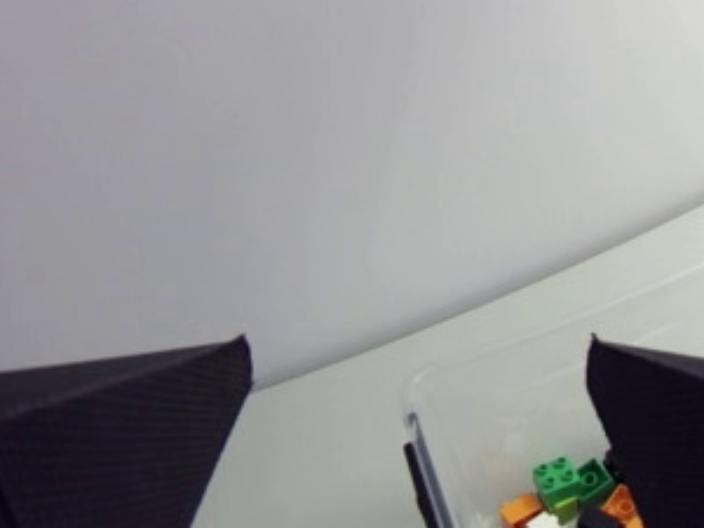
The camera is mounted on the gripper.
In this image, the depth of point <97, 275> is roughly 22.1 in.
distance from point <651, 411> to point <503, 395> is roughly 11.7 in
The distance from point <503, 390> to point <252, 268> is 13.2 in.
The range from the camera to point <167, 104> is 19.6 in.
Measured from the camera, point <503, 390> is 14.3 in away.
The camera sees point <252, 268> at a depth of 23.7 in.
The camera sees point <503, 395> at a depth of 14.4 in.
